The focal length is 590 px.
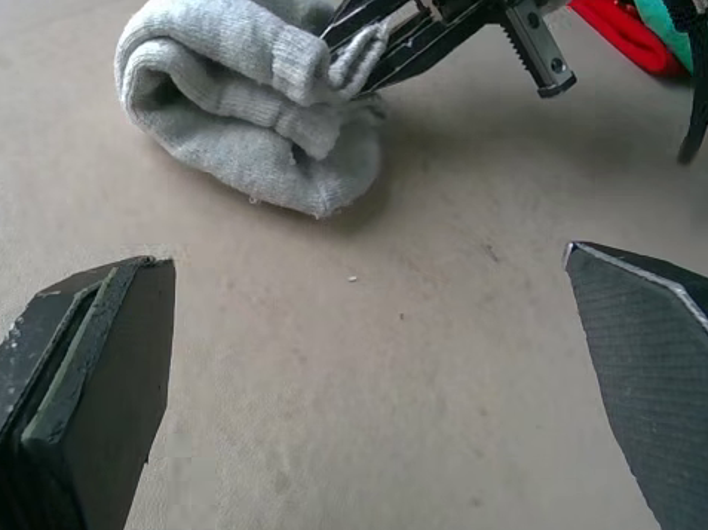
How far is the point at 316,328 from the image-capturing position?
17.4cm

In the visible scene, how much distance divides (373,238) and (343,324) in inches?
1.54

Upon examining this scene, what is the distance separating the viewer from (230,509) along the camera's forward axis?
0.440 feet

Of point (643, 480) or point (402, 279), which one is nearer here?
point (643, 480)

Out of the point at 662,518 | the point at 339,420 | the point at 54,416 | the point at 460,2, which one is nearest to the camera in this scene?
the point at 54,416

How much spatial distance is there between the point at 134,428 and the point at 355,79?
140mm

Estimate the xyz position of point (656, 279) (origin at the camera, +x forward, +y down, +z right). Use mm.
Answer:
(80, 2, 40)

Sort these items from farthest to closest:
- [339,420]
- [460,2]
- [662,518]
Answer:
[460,2] → [339,420] → [662,518]

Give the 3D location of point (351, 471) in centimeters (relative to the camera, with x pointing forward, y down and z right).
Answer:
(15.0, 5.2, -0.1)

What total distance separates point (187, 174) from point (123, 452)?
0.452 ft

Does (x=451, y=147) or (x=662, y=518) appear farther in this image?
(x=451, y=147)

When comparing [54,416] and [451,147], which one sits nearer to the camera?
[54,416]

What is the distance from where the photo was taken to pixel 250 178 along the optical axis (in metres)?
0.18

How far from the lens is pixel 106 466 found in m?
0.07

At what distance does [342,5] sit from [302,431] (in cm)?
14.1

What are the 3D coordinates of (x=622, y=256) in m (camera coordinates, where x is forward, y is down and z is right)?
(0.093, -0.001, 0.041)

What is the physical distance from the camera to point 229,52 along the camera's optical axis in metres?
0.17

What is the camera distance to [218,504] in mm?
134

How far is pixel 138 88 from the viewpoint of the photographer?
0.18 meters

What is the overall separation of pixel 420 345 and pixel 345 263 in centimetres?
3.6

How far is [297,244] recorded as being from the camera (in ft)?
0.63

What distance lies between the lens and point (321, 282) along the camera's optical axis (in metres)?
0.18

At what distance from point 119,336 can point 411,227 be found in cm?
15.3
